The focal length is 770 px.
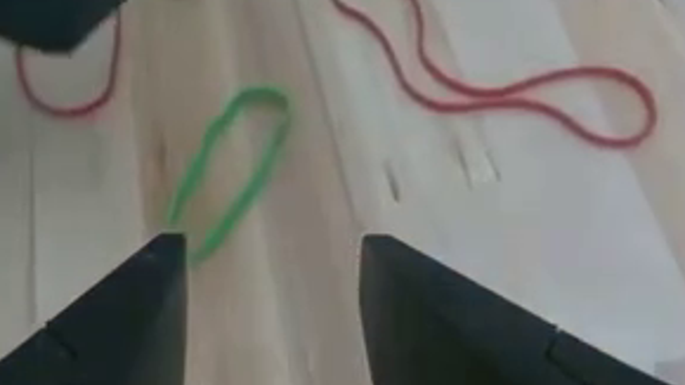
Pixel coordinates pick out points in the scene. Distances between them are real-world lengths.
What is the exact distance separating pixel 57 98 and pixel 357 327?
157 millimetres

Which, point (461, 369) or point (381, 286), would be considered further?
point (381, 286)

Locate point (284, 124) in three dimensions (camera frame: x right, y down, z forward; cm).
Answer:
(-2.3, -2.7, 30.3)

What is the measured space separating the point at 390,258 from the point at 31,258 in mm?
219

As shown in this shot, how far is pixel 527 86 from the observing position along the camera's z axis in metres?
0.31

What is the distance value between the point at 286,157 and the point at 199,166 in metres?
0.03

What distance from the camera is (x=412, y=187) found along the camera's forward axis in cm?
29.0

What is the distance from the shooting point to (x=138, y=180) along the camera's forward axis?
293mm

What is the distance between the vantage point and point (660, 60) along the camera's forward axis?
1.015 feet

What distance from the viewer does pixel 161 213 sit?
287 mm

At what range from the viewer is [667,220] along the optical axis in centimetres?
28.2

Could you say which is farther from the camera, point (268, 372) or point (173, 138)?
point (173, 138)

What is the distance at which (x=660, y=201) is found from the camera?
0.28m

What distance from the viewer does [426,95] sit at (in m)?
0.31

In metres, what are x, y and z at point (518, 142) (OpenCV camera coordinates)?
(0.063, -0.019, 0.296)

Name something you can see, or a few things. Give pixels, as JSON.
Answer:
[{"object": "green band", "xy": [232, 154]}]

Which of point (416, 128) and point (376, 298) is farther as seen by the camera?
point (416, 128)

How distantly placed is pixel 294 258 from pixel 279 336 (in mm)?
29
